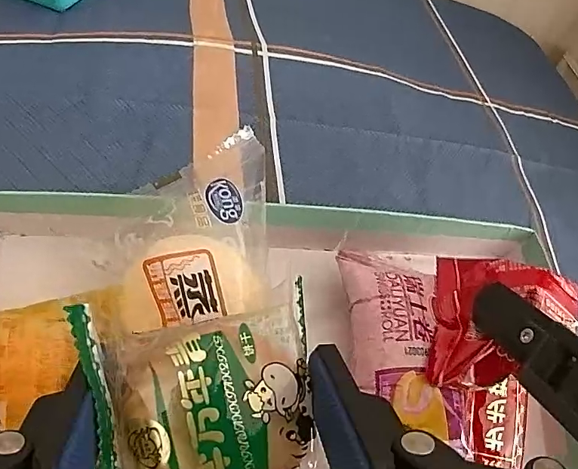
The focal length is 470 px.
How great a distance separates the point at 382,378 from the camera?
17.0 centimetres

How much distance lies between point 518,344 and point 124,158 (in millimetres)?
193

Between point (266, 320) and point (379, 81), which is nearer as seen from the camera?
point (266, 320)

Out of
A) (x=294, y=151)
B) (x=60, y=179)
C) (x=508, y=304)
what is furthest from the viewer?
(x=294, y=151)

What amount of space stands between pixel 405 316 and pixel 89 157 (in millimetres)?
166

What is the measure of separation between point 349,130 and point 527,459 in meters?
0.218

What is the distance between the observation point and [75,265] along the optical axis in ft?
0.578

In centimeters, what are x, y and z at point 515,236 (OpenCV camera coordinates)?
(13.5, 0.1, 25.2)

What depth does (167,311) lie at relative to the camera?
0.143 metres

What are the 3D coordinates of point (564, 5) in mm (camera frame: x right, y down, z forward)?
(372, -289, 472)

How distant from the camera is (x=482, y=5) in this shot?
467mm

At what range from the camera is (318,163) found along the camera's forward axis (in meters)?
0.258

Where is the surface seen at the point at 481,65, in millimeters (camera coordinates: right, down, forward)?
(185, -154, 390)

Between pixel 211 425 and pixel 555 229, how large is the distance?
12.04 inches

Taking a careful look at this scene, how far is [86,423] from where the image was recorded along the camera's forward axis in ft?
0.275

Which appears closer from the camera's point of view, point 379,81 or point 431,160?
point 431,160

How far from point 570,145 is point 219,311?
39.9 cm

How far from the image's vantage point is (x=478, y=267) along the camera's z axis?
18.5cm

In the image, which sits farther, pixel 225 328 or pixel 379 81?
pixel 379 81

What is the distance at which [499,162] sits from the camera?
31.8cm

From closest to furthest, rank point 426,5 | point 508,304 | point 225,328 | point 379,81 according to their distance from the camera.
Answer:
point 225,328 → point 508,304 → point 379,81 → point 426,5

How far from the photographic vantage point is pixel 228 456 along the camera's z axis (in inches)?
3.88
